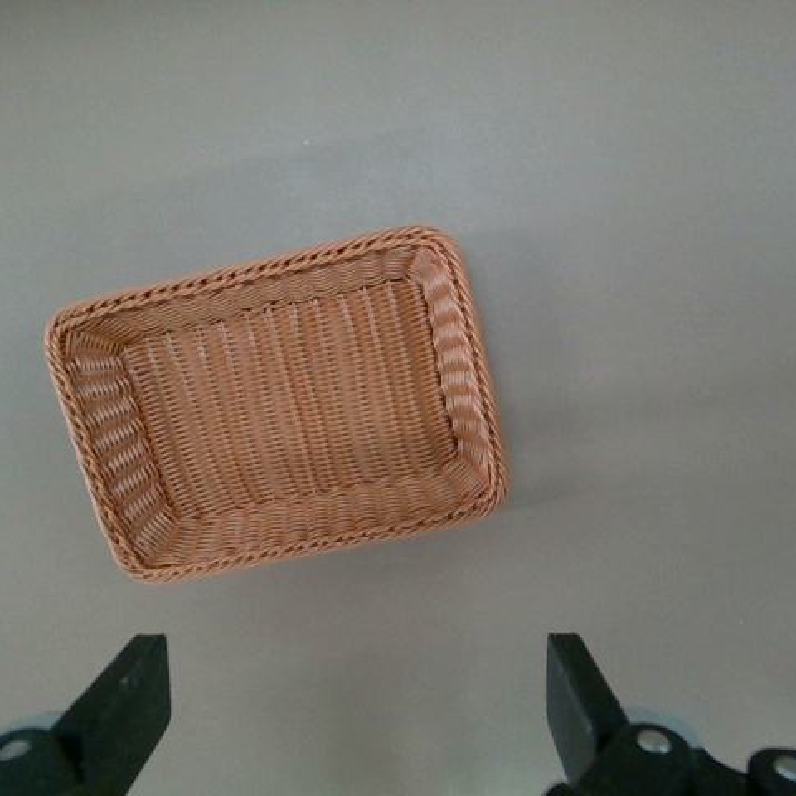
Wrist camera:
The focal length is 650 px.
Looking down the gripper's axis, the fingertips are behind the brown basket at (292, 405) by 42.0 cm.
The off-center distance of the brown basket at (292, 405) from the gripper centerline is 8.7 cm to the left.
